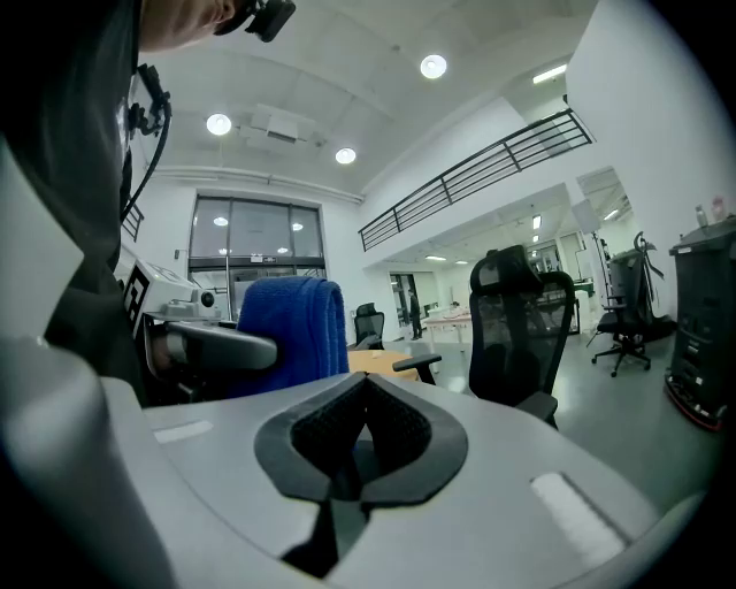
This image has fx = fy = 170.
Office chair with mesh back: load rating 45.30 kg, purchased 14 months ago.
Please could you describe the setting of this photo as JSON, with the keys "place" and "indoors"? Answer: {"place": "large open workspace with a high ceiling", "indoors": true}
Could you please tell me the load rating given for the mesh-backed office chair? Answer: 45.30 kg
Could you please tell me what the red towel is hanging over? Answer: The towel is blue, not red; it's over a chair.
In this picture, how far from the camera is the chair near [518, 335]? (in meters) No need to be exact. Answer: approximately 0.5 m
Check: the cloth near [290, 333] nearer than 0.2 m to camera? Answer: yes
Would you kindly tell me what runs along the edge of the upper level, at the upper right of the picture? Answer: A black metal railing.
